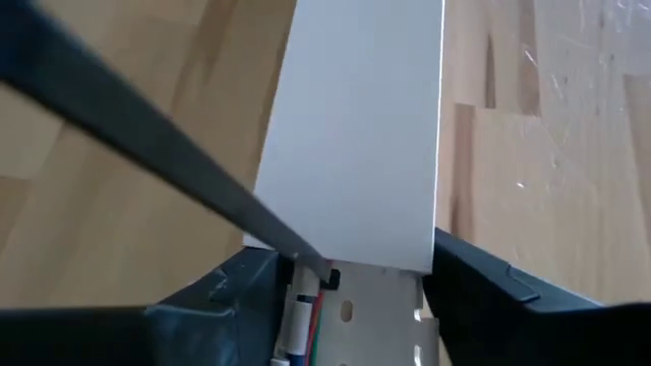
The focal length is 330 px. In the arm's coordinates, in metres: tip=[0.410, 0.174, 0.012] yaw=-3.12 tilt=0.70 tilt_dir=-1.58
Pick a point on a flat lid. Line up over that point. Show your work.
Flat lid: at (355, 132)
Where the gripper would land: (357, 240)
Error right in the image ≈ -0.001 m
Error up in the image ≈ 0.028 m
Image right, in the arm's axes = (cos(yaw), sin(yaw)) = (cos(-3.12), sin(-3.12)) = (-1.000, -0.022)
Image up, in the arm's axes = (-sin(yaw), cos(yaw)) = (0.022, -1.000)
Move = error right × image right + error up × image up = -0.001 × (-1.000, -0.022) + 0.028 × (0.022, -1.000) = (0.002, -0.028) m
Goal = tip + move = (0.410, 0.174) + (0.002, -0.028) = (0.412, 0.146) m
Length of the move = √(0.002² + (-0.028)²) = 0.028 m
Lined up to begin with (within 0.02 m)? 0.028 ≥ 0.02, so no
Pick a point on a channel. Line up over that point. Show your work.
Channel: at (413, 315)
Where the gripper would land: (357, 240)
Error right in the image ≈ 0.014 m
Error up in the image ≈ -0.023 m
Image right, in the arm's axes = (cos(yaw), sin(yaw)) = (cos(-3.12), sin(-3.12)) = (-1.000, -0.022)
Image up, in the arm's axes = (-sin(yaw), cos(yaw)) = (0.022, -1.000)
Move = error right × image right + error up × image up = 0.014 × (-1.000, -0.022) + (-0.023) × (0.022, -1.000) = (-0.015, 0.023) m
Goal = tip + move = (0.410, 0.174) + (-0.015, 0.023) = (0.395, 0.197) m
Length of the move = √((-0.015)² + 0.023²) = 0.027 m
Lined up to begin with (within 0.02 m)? 0.027 ≥ 0.02, so no
